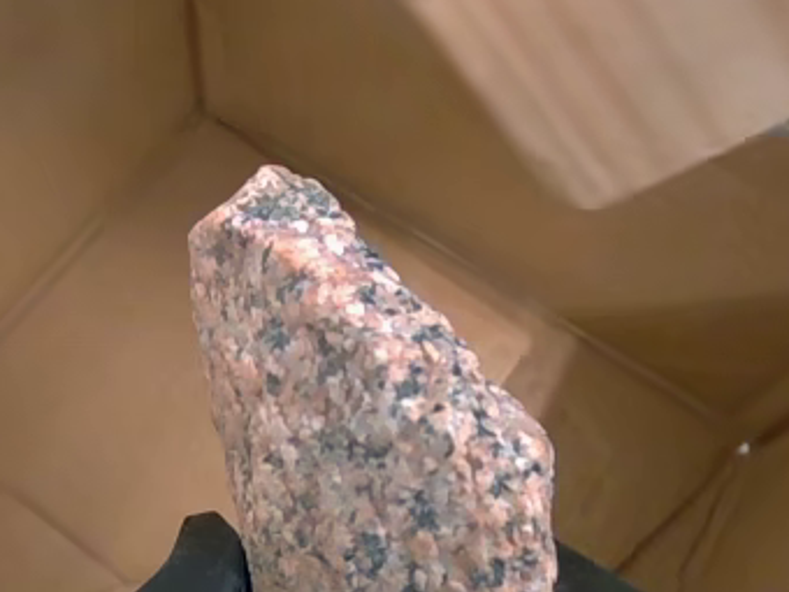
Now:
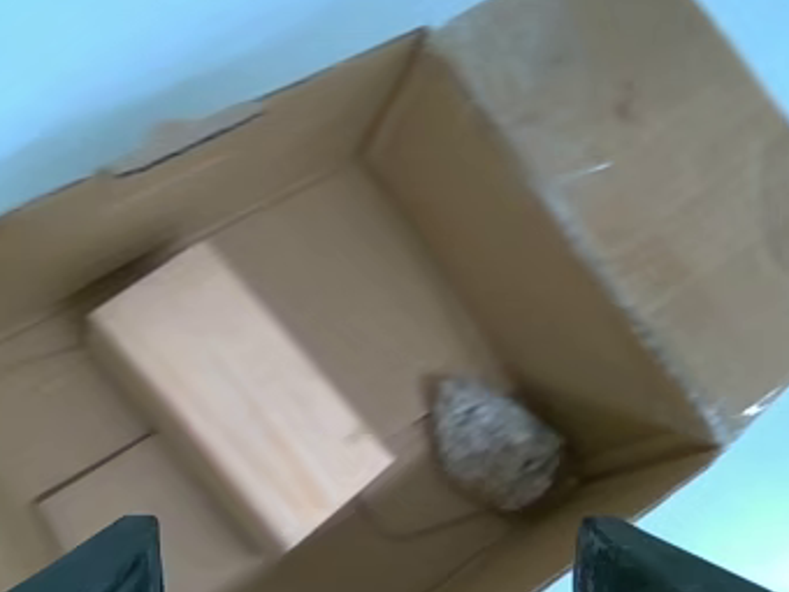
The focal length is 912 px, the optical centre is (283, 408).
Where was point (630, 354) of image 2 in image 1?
[768, 178]
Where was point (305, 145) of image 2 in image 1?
[81, 102]
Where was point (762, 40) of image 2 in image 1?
out of view
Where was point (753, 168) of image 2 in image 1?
out of view
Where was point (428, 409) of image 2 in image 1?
hidden
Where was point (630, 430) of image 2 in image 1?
out of view
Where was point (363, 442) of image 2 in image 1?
hidden
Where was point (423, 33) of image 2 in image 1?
out of view
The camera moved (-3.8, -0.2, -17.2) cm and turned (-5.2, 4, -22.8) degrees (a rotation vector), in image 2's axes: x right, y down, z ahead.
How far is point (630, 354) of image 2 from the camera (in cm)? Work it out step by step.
Same point in image 1: (768, 178)
Lens distortion: small
With the camera's turn undone = (768, 178) rotated by (5.2, -4, 22.8) degrees = (763, 292)
Shift in x = 763 - 630 = 133 px
Pixels from centre = 763 - 283 = 480 px
Depth = (focal length * move right - pixels from centre * move ahead) / shift = (912 * (-3.8) - 480 * (-17.2)) / 133 = (-3465.6 - (-8256)) / 133 = 4790.4 / 133 = 36.0 cm
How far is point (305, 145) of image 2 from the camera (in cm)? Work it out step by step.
Same point in image 1: (81, 102)
Lens distortion: small
With the camera's turn undone = (81, 102) rotated by (5.2, -4, 22.8) degrees = (165, -67)
Shift in y = -67 - 145 = -212 px
Pixels from centre = -67 - 408 = -475 px
Depth = (focal length * move down - pixels from centre * move ahead) / shift = (912 * (-0.2) - (-475) * (-17.2)) / (-212) = (-182.4 - 8170) / (-212) = -8352.4 / (-212) = 39.4 cm
